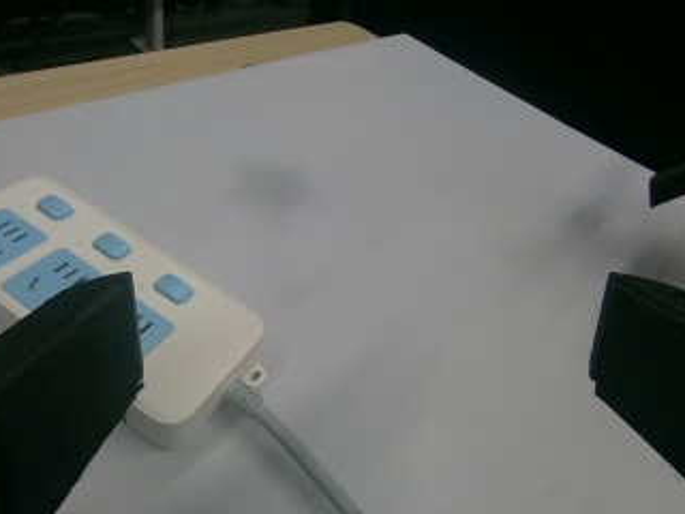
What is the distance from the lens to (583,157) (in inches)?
20.09

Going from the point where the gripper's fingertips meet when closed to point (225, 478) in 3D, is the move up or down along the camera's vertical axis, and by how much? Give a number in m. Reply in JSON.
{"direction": "down", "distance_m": 0.090}

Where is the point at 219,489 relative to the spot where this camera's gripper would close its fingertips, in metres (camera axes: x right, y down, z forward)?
(-0.058, 0.093, 0.085)

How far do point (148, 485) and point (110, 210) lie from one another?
174 mm

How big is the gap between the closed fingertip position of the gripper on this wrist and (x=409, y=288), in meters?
0.20

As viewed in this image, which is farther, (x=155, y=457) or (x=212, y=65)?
(x=212, y=65)

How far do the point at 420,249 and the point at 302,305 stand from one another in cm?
10.8

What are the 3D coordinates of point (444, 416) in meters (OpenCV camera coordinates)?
(0.055, 0.087, 0.254)

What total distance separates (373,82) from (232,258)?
31.0 cm

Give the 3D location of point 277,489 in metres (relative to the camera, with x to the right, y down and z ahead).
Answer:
(-0.029, 0.104, 0.205)

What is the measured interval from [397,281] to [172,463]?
0.578 feet

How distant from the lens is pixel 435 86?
1.788 feet

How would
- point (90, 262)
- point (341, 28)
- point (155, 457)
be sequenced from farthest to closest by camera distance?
point (341, 28)
point (90, 262)
point (155, 457)

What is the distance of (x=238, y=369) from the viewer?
215 millimetres

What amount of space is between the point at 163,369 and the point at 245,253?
111mm

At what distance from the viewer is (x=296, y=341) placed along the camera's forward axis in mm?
262

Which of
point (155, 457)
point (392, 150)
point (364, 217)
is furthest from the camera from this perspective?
point (392, 150)

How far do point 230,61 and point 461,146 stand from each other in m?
0.27

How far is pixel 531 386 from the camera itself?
28.4 centimetres

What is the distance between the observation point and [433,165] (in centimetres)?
42.6

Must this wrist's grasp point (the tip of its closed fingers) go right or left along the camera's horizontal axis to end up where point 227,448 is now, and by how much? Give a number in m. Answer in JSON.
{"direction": "left", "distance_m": 0.058}

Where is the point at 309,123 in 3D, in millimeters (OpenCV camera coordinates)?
(-30, -122, 422)

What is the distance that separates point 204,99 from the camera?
1.333ft

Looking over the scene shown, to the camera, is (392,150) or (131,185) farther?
(392,150)

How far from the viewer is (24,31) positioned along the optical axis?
1.64 meters

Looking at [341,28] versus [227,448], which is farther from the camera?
[341,28]

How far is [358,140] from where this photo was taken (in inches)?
16.64
